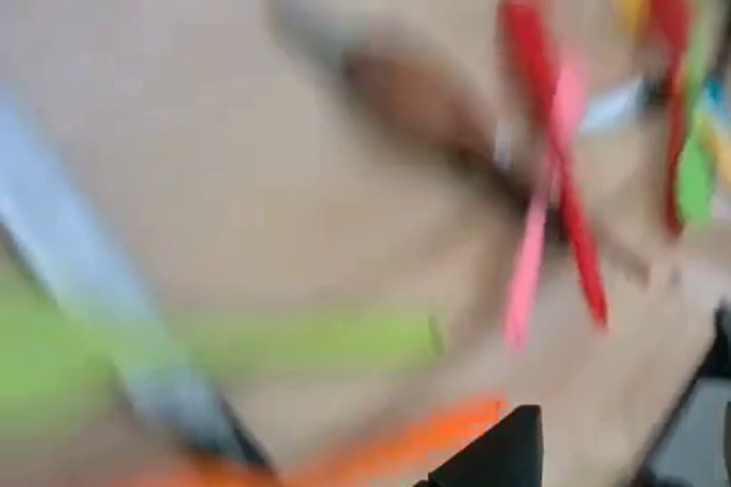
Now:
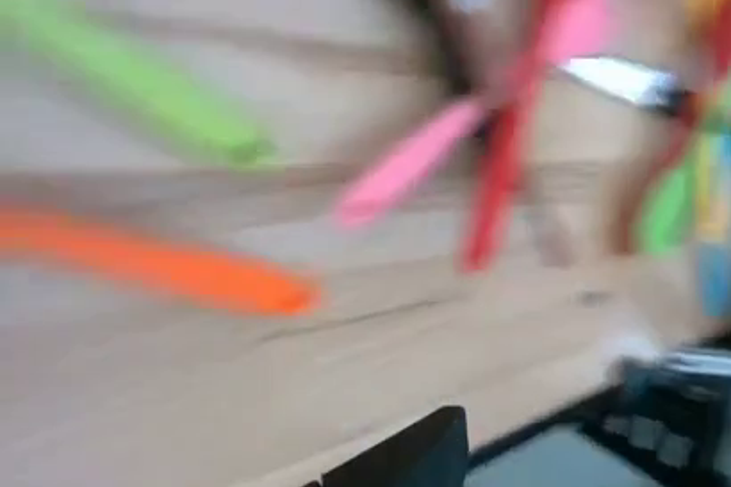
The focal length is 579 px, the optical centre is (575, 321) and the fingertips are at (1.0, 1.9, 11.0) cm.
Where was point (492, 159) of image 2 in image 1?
[569, 236]
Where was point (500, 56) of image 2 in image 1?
[534, 163]
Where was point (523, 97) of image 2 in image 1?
[568, 182]
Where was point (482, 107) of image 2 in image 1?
[544, 208]
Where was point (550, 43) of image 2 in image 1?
[558, 127]
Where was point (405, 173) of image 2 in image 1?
[526, 290]
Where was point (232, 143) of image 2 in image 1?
[425, 342]
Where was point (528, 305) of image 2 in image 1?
[637, 312]
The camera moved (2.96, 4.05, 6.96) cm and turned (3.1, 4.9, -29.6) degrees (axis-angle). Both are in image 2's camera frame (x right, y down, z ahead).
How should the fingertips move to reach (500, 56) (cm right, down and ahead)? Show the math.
Same point in image 1: (534, 163)
Lens distortion: small
Without the rotation = (534, 163) rotated by (-3.1, -4.9, 29.6) degrees = (562, 182)
Disparity in y = 182 - 56 = 126 px
Pixels from centre = 182 - 321 = -139 px
Depth = (focal length * move down - pixels from centre * move ahead) / disparity = (579 * 4.05 - (-139) * 6.96) / 126 = (2344.95 - (-967.44)) / 126 = 3312.39 / 126 = 26.3 cm
Right of the camera = (x - centre x) * depth / focal length = (500 - 575) * 26.3 / 579 = -3.4 cm
Down from the camera = (y - centre y) * depth / focal length = (56 - 321) * 26.3 / 579 = -12.0 cm
Offset = (right, down, depth) - fingertips = (-3.4, -12.0, 26.3) - (1.0, 1.9, 11.0) = (-4.4, -13.9, 15.3) cm
Would the fingertips close on that exact spot? no
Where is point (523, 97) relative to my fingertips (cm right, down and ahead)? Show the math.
Same point in image 1: (568, 182)
Lens distortion: small
Without the rotation = (568, 182) rotated by (-3.1, -4.9, 29.6) degrees = (582, 215)
Disparity in y = 215 - 97 = 118 px
Pixels from centre = 215 - 321 = -106 px
Depth = (focal length * move down - pixels from centre * move ahead) / disparity = (579 * 4.05 - (-106) * 6.96) / 118 = (2344.95 - (-737.76)) / 118 = 3082.71 / 118 = 26.1 cm
Right of the camera = (x - centre x) * depth / focal length = (523 - 575) * 26.1 / 579 = -2.3 cm
Down from the camera = (y - centre y) * depth / focal length = (97 - 321) * 26.1 / 579 = -10.1 cm
Offset = (right, down, depth) - fingertips = (-2.3, -10.1, 26.1) - (1.0, 1.9, 11.0) = (-3.3, -12.0, 15.1) cm
Would the fingertips close on that exact spot? no
